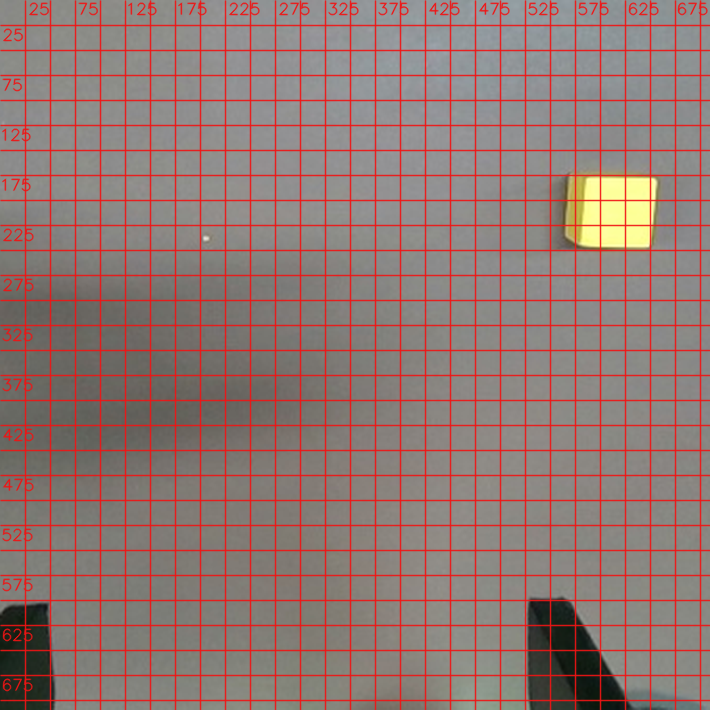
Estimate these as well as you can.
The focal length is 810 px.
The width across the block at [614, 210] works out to 64 mm.
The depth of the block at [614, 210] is 559 mm.
